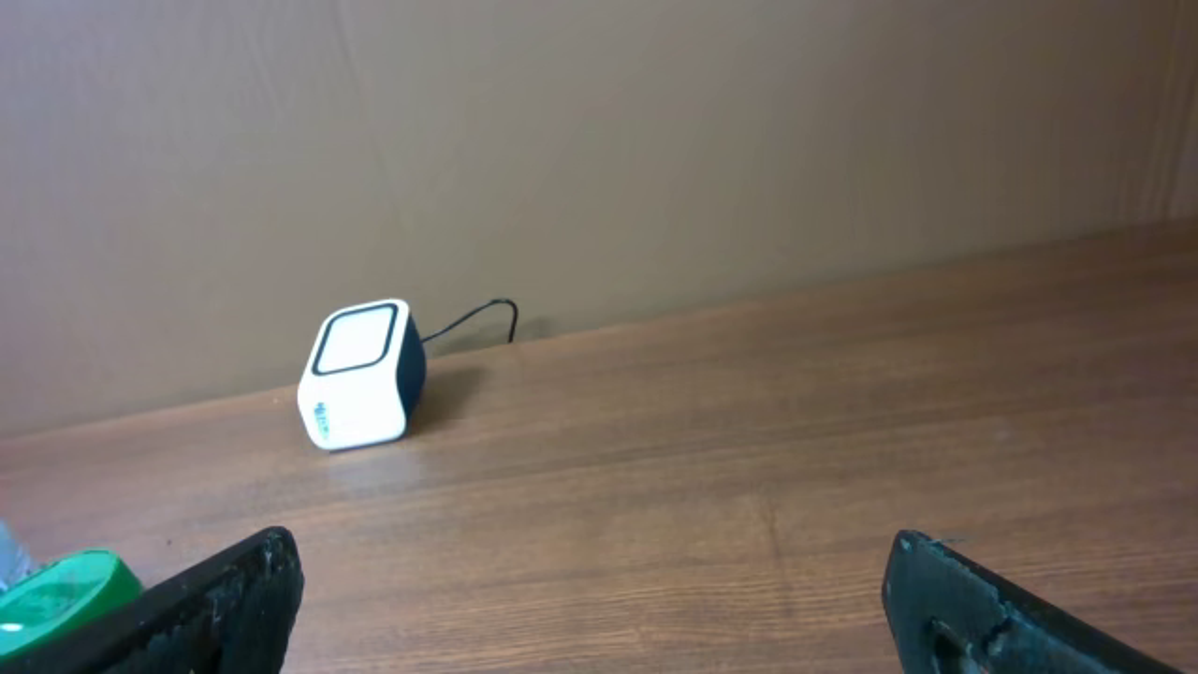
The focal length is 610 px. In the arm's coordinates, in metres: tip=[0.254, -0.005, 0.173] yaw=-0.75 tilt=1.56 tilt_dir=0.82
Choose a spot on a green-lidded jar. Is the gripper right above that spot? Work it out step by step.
Green-lidded jar: at (85, 583)
Where the gripper would land: below the picture
Error right in the picture ≈ -0.278 m
Error up in the picture ≈ 0.141 m
Picture right, in the arm's axes = (cos(yaw), sin(yaw)) = (cos(-0.75), sin(-0.75)) = (0.732, -0.682)
Picture up, in the arm's axes = (-sin(yaw), cos(yaw)) = (0.682, 0.732)
Move = error right × picture right + error up × picture up = -0.278 × (0.732, -0.682) + 0.141 × (0.682, 0.732) = (-0.107, 0.293) m
Goal = tip + move = (0.254, -0.005) + (-0.107, 0.293) = (0.147, 0.288) m
Distance to move = √((-0.107)² + 0.293²) = 0.312 m
Lined up (within 0.02 m)? 0.312 ≥ 0.02, so no
